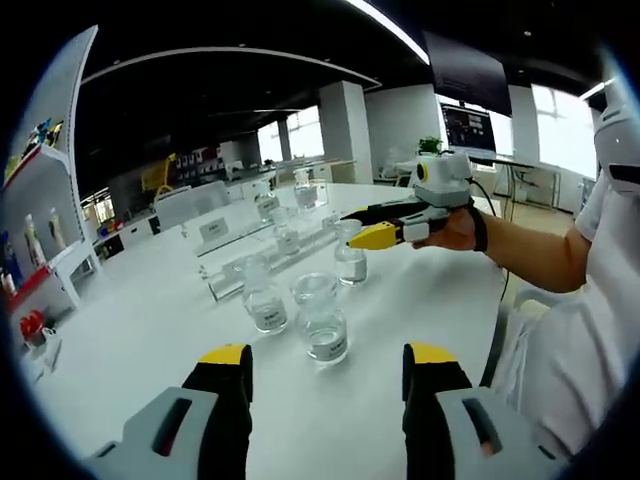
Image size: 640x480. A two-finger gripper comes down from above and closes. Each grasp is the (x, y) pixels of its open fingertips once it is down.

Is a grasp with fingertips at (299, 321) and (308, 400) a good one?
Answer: No

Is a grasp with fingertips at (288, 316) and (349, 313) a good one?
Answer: Yes

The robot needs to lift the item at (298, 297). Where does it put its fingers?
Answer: [[285, 318], [353, 305]]

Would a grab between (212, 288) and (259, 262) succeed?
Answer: No

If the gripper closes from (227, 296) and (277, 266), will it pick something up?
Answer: Yes

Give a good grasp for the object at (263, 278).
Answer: [[232, 291], [283, 276]]

